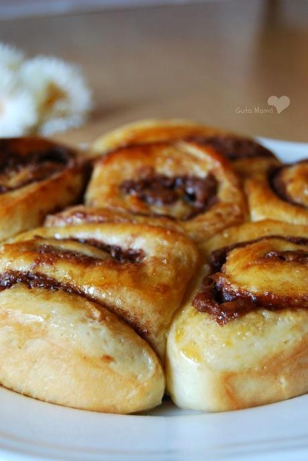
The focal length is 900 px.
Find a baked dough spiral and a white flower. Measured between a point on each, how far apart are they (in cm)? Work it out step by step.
Baked dough spiral: at (115, 271), depth ≈ 29.7 cm
White flower: at (56, 93), depth ≈ 53.9 cm
Difference across the image ≈ 10.6 cm
Depth difference = 53.9 − 29.7 = 24.2 cm
Total distance = √(difference across the image² + depth difference²) = √(10.6² + 24.2²) = 26.4 cm
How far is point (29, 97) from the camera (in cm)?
51.5
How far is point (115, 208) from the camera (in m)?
0.348
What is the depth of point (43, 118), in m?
0.531
